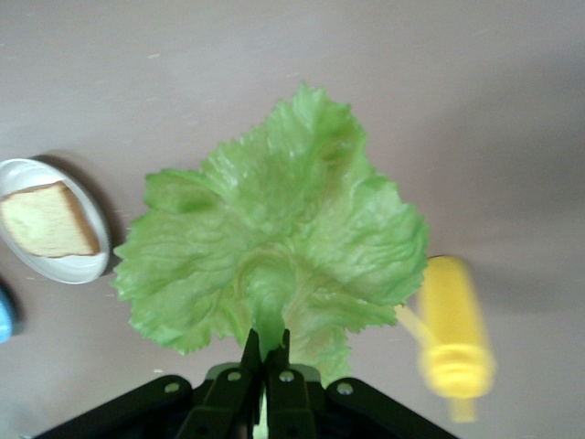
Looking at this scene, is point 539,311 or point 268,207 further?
point 539,311

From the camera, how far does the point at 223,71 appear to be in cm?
37.0

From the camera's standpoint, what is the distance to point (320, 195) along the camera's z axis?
150 mm

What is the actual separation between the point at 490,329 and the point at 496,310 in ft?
0.095

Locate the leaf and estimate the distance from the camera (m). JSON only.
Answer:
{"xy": [274, 247], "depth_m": 0.156}

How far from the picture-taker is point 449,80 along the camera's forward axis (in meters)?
0.314

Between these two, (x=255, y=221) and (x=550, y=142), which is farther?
(x=550, y=142)

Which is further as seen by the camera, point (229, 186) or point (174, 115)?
point (174, 115)

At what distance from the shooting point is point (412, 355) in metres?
0.457

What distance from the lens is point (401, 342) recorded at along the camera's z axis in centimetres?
45.3

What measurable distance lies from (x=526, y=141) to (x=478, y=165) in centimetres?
4.3

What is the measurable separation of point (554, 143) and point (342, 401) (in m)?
0.321

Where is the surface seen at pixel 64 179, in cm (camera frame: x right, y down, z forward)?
(-31.3, -5.6, 47.6)

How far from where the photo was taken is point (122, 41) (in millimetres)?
388

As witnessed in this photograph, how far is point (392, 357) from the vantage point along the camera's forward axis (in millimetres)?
467

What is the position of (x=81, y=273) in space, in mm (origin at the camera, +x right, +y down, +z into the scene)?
(-333, 81, 549)

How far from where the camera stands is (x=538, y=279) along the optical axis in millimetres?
366

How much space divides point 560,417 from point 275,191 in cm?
50.6
